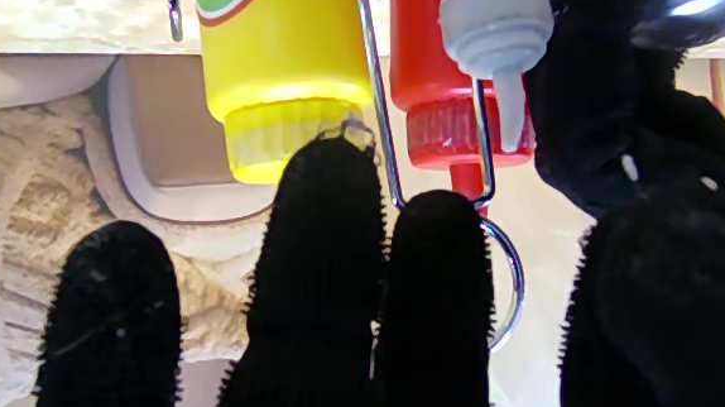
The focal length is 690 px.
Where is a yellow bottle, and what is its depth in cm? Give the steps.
Position in the image: (281, 27)
Opposite edges: (203, 52), (360, 26)
Apparent span = sqrt((360 - 203)^2 + (52 - 26)^2) = 159 px
Physical span ≈ 4.1 cm
Depth = focal length * physical span / apparent span = 690 * 4.1 / 159 = 17.8 cm
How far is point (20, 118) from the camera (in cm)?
40.0
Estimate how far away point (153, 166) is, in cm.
42.0
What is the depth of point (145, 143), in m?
0.422
